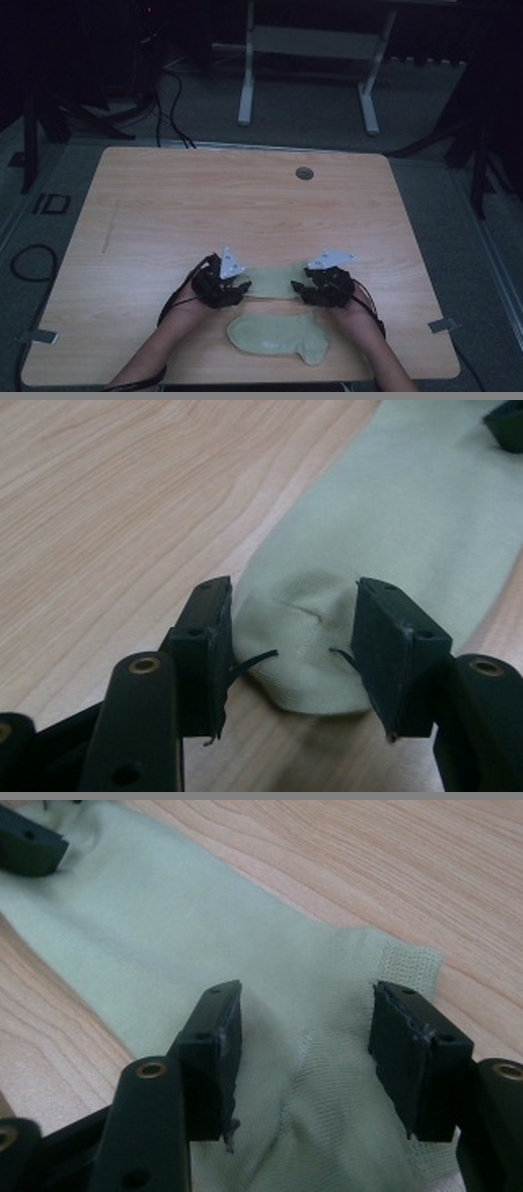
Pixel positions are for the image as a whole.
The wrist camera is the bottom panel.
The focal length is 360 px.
the sock at pixel x=172, y=915 camera distance: 13.1 centimetres
more distant of the spot at pixel x=151, y=979 / the spot at pixel x=437, y=1139: The spot at pixel x=151, y=979
foreground pick, the spot at pixel x=143, y=862 vs the spot at pixel x=110, y=1166: The spot at pixel x=110, y=1166
camera-to-spot at pixel x=74, y=912 distance: 13.3 centimetres
viewer distance to the spot at pixel x=280, y=1132: 8.4 centimetres
